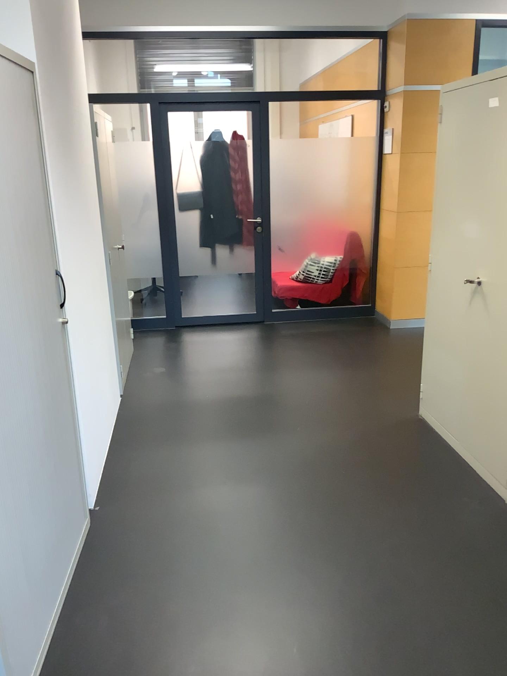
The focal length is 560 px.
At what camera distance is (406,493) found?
8.73 feet

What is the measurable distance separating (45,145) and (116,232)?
194 centimetres

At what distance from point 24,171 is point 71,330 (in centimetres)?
72

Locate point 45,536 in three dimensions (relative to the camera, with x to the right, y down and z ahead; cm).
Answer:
(-69, 69, 188)

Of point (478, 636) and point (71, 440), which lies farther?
point (71, 440)

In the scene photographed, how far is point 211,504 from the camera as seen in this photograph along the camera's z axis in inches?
104

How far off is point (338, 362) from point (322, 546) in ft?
7.40

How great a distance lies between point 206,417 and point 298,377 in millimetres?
894

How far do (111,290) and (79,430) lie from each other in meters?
1.32

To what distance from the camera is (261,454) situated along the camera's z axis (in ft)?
10.1

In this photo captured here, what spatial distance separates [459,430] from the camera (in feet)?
9.71

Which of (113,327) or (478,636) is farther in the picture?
(113,327)

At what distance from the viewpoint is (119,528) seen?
2471 millimetres

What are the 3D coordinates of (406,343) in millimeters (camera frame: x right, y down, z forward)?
(1312, 108, 4773)

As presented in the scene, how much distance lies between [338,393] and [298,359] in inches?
28.9

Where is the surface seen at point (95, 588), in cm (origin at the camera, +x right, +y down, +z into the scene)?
(-59, 97, 211)

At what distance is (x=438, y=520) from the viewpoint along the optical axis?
246 cm

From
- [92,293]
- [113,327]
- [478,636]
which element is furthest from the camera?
[113,327]

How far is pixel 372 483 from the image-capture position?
2.76 meters

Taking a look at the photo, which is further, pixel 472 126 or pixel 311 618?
pixel 472 126

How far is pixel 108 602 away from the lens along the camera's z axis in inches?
80.7

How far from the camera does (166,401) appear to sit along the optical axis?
3.80m

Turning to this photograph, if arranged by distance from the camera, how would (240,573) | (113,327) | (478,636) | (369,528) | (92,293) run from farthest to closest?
(113,327) → (92,293) → (369,528) → (240,573) → (478,636)
